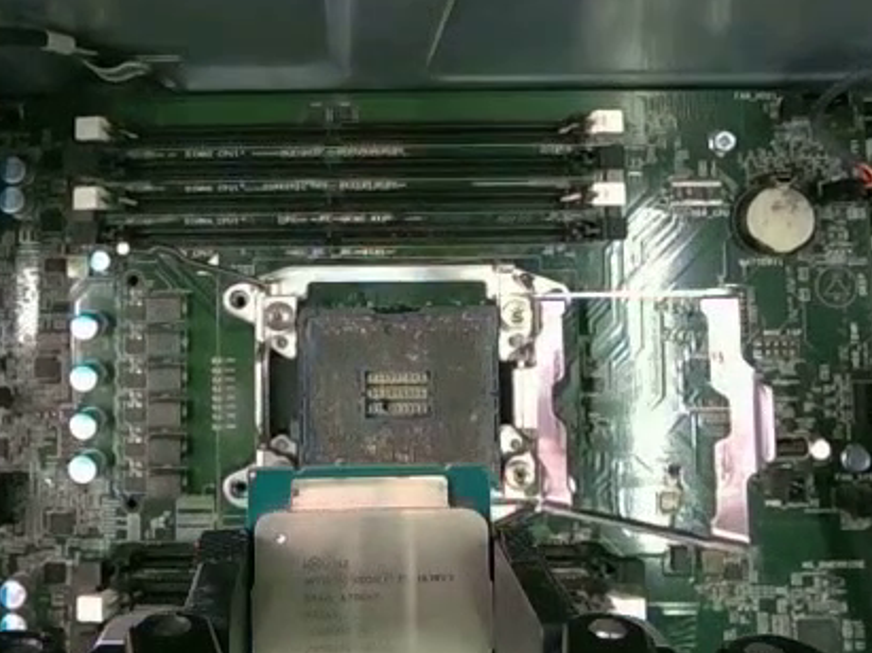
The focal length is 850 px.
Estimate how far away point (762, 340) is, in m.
0.249
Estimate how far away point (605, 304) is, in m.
0.251
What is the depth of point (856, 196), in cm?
24.5
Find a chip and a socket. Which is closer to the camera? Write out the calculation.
Chip: pixel (372, 618), depth ≈ 15.0 cm
Socket: pixel (393, 391), depth ≈ 24.8 cm
Depths: 15.0 < 24.8
Closer to the camera: chip
